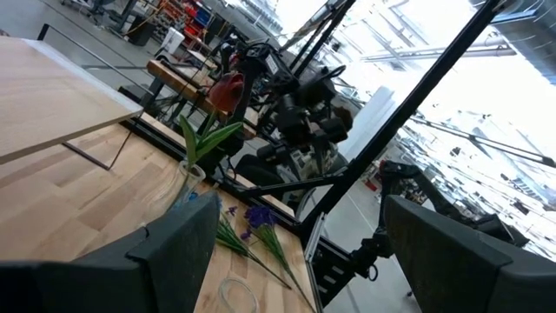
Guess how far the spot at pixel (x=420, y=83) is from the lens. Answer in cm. ~76.7 centimetres.
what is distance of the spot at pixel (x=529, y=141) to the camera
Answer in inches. ~150.2 inches.
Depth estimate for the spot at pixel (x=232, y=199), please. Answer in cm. ~83.5 centimetres.
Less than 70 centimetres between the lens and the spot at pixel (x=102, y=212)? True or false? True.
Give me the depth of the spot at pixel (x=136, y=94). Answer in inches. ~87.6 inches.
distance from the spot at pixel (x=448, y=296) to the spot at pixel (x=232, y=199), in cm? ~78.9 centimetres.
